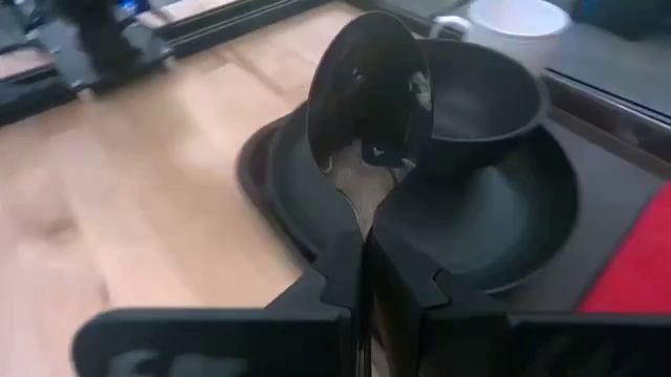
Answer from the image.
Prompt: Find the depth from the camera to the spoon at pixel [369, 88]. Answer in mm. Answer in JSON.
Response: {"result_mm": 108}

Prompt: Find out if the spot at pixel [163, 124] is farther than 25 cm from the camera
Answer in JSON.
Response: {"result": true}

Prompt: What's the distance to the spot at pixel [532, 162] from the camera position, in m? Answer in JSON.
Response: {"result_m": 0.296}

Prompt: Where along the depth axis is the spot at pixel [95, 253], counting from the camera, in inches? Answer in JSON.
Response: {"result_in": 10.8}

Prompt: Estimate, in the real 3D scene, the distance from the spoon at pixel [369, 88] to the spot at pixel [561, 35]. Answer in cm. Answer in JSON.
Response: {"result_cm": 30.4}

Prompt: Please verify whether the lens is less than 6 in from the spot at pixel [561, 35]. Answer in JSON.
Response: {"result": false}

